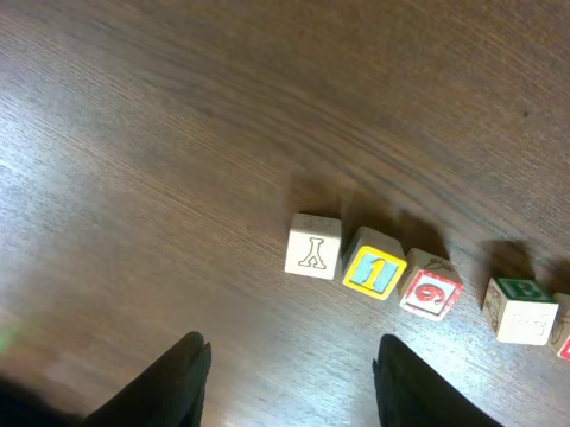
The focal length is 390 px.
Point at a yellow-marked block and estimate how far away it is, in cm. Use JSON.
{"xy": [377, 262], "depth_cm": 23.0}
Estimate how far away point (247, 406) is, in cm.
32.1
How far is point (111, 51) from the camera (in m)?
0.232
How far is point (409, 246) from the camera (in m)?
0.255
